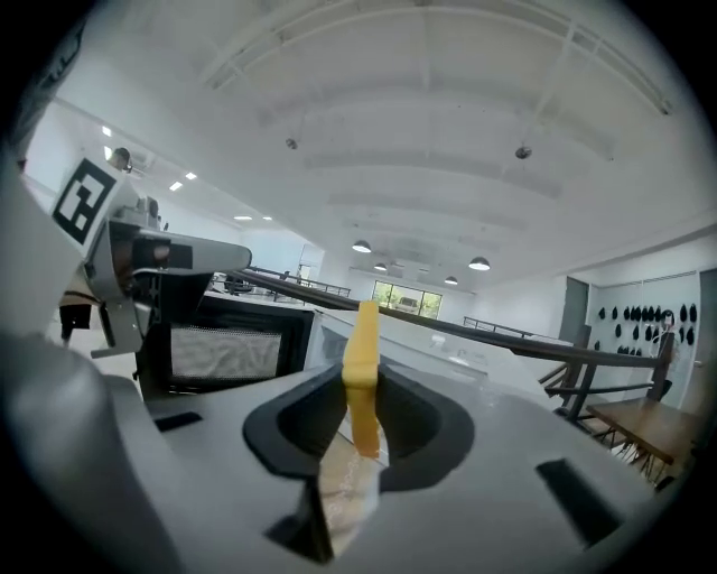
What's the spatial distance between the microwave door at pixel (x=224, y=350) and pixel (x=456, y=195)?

Straight line: 444.6cm.

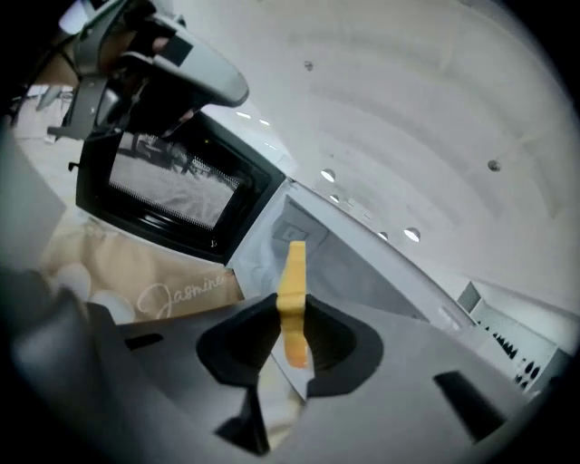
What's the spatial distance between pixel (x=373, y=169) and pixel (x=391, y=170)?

Straight line: 68.3cm.

